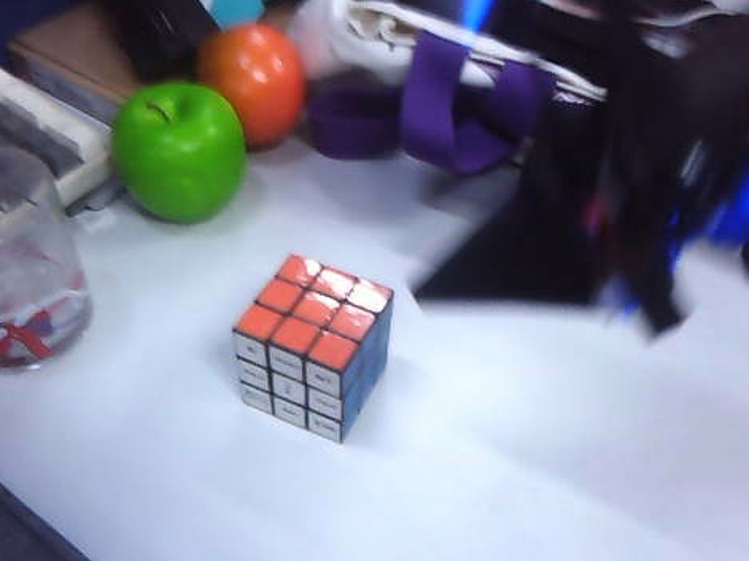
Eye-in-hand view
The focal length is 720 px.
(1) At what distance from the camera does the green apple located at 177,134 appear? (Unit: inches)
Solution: Roughly 16.6 inches from the viewpoint.
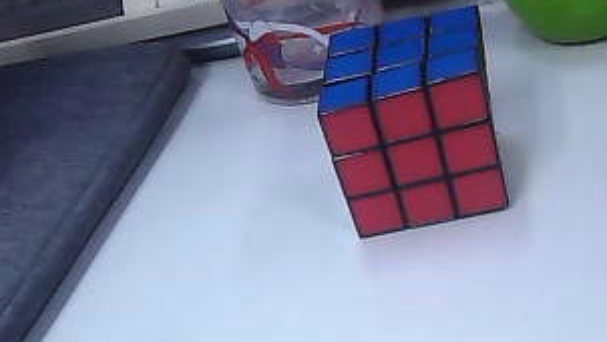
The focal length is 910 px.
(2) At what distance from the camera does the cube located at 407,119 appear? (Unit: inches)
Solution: Roughly 12.7 inches from the viewpoint.
